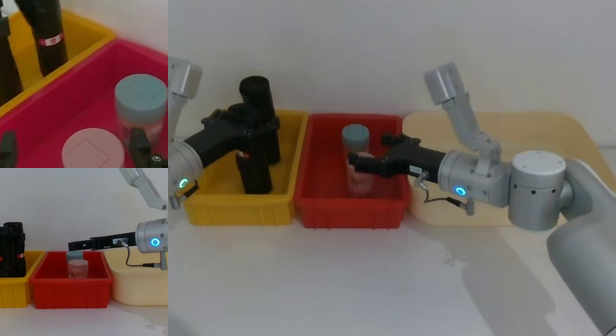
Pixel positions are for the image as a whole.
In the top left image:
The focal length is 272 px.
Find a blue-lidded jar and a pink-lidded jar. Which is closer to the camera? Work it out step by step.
Blue-lidded jar: at (142, 99), depth: about 24.9 cm
Pink-lidded jar: at (92, 156), depth: about 21.1 cm
Compare the depths: 21.1 < 24.9
Closer to the camera: pink-lidded jar
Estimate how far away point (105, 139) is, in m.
0.22
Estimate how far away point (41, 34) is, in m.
0.35
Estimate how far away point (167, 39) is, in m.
0.31
